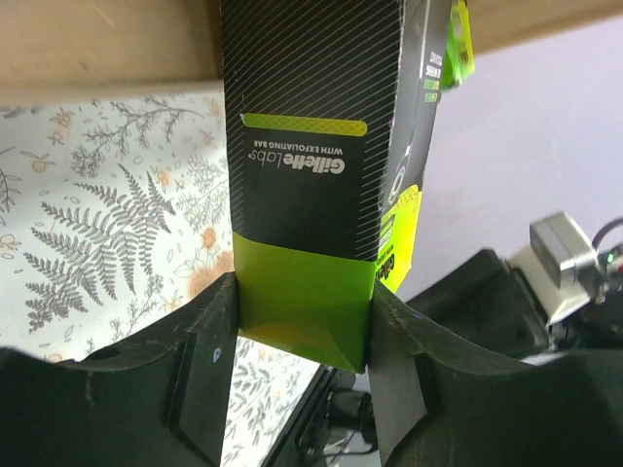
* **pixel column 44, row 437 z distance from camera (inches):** 1.6
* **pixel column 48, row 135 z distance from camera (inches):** 10.8
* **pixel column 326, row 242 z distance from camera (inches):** 4.5
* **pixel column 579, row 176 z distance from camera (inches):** 22.6
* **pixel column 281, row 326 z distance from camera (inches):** 5.3
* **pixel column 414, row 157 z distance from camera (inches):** 5.3
